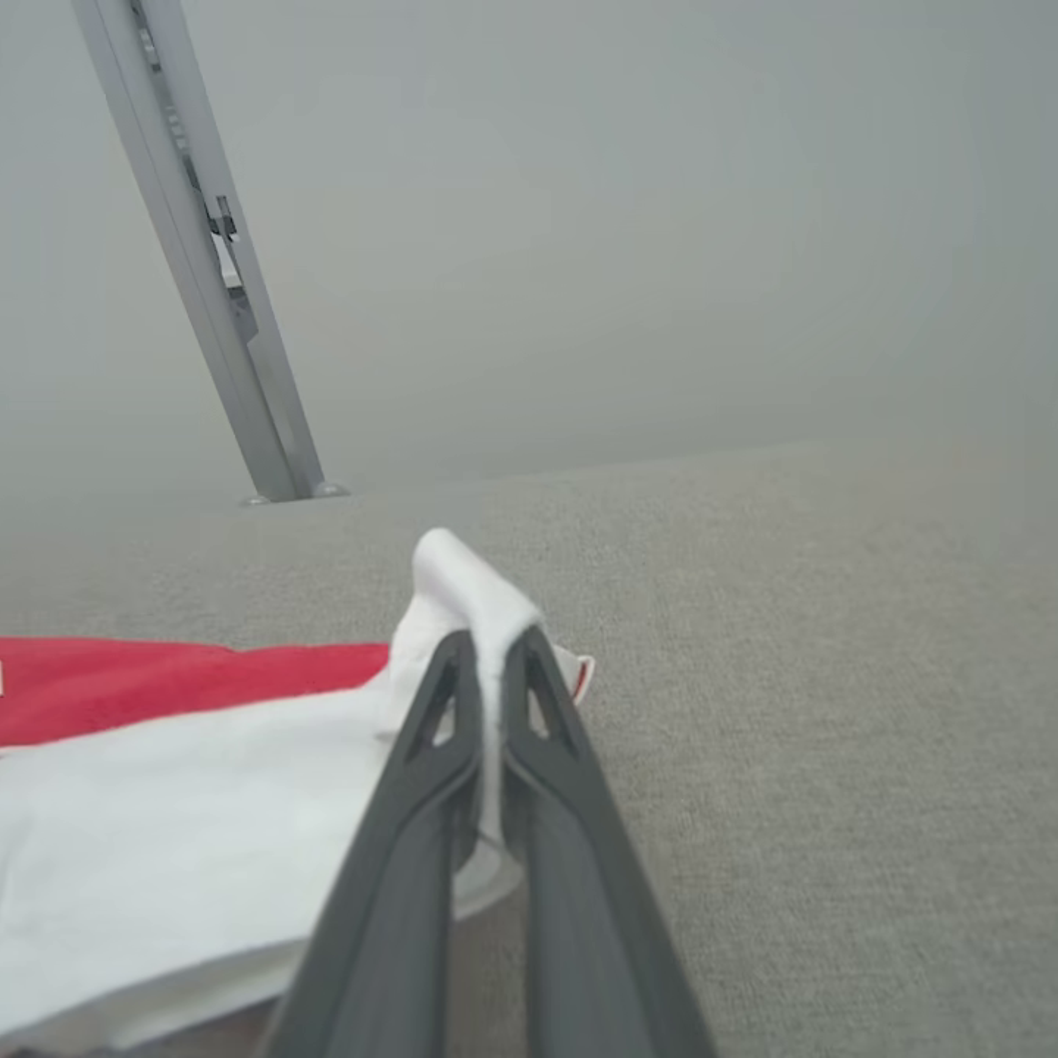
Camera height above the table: 17 centimeters
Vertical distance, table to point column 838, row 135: 13 centimeters
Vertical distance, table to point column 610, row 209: 9 centimeters
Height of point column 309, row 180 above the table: 14 centimeters
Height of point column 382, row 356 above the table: 0 centimeters
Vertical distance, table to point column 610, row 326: 0 centimeters
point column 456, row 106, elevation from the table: 18 centimeters
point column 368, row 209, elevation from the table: 11 centimeters
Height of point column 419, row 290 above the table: 5 centimeters
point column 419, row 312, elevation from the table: 3 centimeters
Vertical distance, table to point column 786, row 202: 8 centimeters
